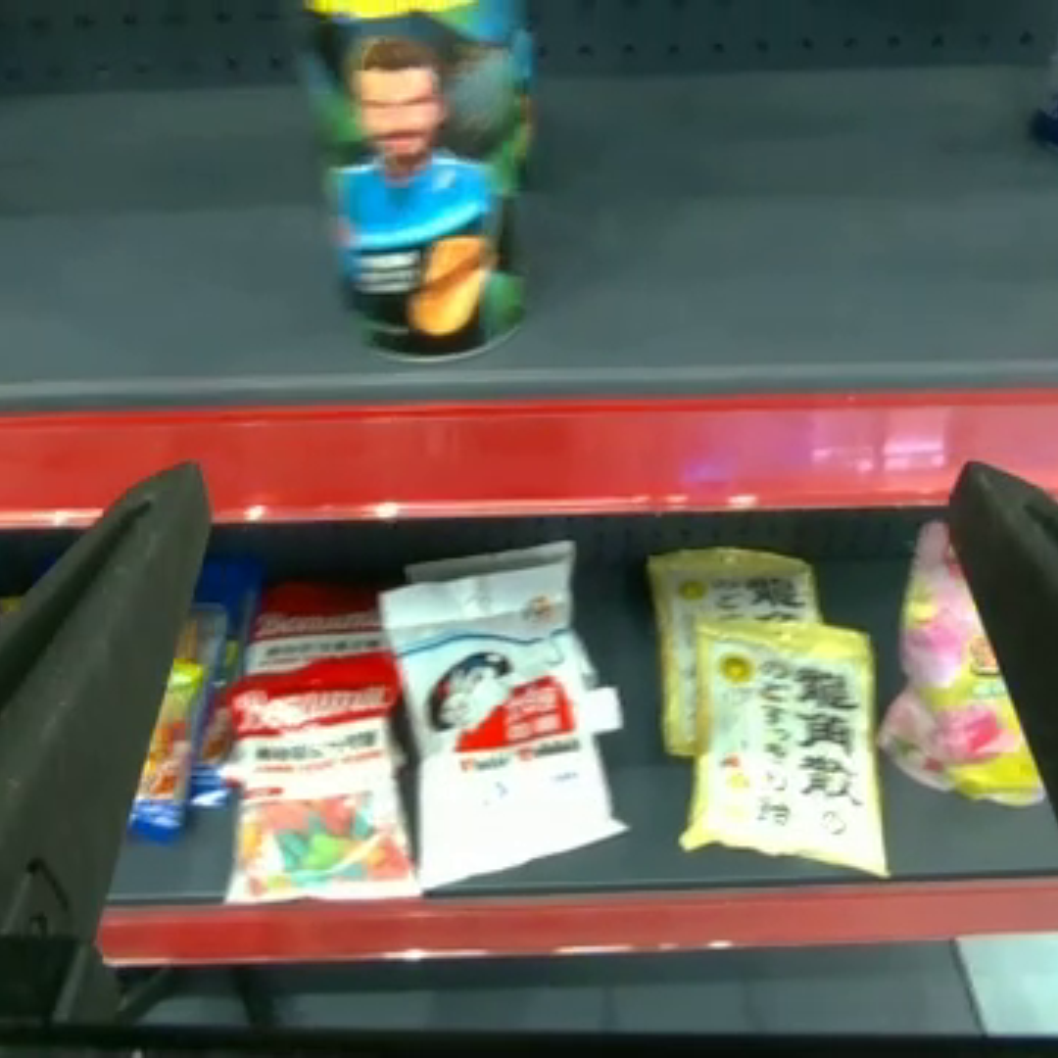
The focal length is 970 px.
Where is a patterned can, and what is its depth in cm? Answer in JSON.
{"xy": [415, 63], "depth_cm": 27.3}
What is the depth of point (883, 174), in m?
0.45
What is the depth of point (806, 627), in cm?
75.2
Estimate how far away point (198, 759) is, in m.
0.70
